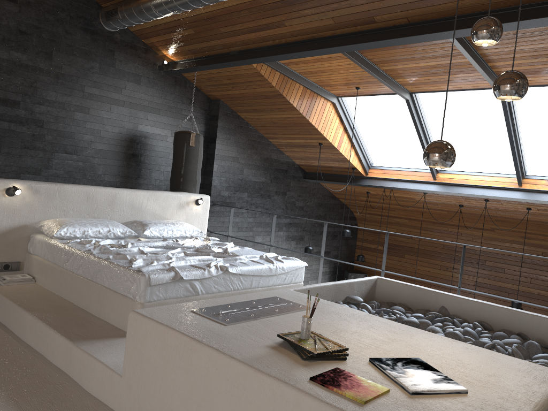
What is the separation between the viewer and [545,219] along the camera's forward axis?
25.2 feet

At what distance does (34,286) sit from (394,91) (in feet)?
16.6

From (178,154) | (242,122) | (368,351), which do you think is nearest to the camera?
(368,351)

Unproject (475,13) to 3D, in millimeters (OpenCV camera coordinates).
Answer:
(1755, -1663, 4134)

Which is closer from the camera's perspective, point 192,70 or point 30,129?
point 30,129

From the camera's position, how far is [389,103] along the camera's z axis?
7.41 metres

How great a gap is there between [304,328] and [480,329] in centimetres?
179

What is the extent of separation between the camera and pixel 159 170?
287 inches

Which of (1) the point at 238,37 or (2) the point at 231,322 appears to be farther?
(1) the point at 238,37

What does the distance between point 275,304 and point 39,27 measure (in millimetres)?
4862

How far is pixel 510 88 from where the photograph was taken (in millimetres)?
2078

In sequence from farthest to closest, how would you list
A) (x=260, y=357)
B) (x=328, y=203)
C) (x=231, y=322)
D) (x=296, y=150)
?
(x=328, y=203) → (x=296, y=150) → (x=231, y=322) → (x=260, y=357)

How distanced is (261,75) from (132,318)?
471cm

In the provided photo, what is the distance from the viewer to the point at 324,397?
1.72 metres

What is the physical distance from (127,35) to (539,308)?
330 inches

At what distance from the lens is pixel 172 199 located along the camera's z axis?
5.69m

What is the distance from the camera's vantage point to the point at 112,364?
107 inches

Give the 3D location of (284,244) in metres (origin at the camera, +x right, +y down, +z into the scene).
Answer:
(0.21, 0.80, 9.38)

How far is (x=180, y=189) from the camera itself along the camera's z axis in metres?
6.67

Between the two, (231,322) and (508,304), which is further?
(508,304)

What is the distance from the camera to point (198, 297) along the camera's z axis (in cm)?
357

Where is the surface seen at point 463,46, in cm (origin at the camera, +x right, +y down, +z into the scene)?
(197, -165, 495)

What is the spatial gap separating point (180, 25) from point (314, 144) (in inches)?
121
